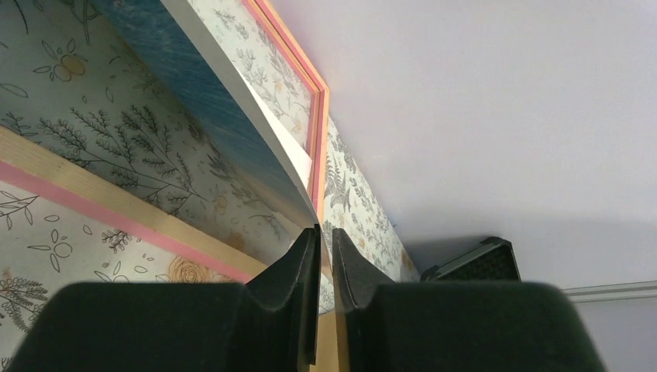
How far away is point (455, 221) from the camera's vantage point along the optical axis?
2.288ft

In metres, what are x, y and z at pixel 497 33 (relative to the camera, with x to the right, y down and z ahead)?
(0.218, -0.204, 0.431)

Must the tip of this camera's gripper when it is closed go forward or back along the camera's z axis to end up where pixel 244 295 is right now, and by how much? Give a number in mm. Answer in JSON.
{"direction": "back", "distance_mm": 110}

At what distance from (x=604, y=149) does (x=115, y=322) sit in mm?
676

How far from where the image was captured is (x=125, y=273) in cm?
20.2

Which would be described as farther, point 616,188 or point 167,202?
point 616,188

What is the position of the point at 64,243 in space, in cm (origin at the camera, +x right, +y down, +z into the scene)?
(-14.3, 2.9, 17.7)

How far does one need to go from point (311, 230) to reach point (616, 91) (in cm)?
54.0

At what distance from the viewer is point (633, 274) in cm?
73.8

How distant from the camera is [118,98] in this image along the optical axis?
225mm

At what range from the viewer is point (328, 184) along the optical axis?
0.489m

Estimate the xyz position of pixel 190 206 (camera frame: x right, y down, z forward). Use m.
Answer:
(-0.108, 0.013, 0.258)

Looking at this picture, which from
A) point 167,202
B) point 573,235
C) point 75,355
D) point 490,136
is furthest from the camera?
point 573,235

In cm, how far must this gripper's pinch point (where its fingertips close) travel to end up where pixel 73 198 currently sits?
13.7

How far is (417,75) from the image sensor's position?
1.605 feet

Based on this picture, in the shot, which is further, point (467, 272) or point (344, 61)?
point (467, 272)

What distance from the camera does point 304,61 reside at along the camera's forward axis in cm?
47.6

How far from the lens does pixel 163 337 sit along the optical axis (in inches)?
1.19

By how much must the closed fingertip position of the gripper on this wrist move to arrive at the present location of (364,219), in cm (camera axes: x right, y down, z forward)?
(6.2, 3.4, 43.4)

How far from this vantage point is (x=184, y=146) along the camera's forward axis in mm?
266

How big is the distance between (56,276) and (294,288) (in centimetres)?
16.3

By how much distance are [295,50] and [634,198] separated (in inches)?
25.14

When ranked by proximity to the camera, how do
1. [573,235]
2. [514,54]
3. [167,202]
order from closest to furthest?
1. [167,202]
2. [514,54]
3. [573,235]

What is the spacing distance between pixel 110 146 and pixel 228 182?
10.6cm

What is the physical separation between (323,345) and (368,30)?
405 millimetres

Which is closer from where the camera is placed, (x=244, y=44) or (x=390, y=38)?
(x=244, y=44)

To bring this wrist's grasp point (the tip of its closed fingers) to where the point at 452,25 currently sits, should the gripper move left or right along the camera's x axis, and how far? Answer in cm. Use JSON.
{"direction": "right", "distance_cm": 16.3}
